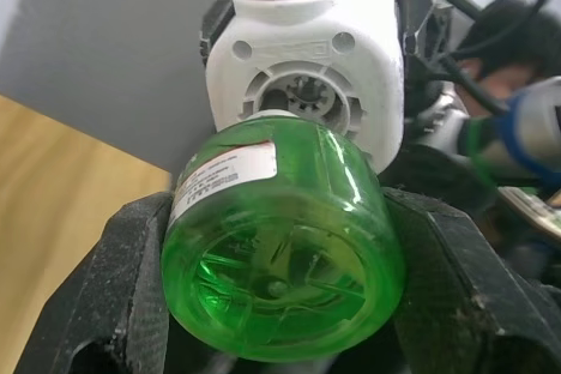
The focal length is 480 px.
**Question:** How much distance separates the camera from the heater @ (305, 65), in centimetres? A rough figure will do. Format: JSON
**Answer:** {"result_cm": 12}

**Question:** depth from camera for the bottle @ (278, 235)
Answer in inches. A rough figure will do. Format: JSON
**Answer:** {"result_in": 3}

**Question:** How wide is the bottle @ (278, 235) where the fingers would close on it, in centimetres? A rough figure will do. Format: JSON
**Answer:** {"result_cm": 4}

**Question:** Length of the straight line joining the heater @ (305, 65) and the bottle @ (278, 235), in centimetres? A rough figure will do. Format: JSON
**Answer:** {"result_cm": 6}

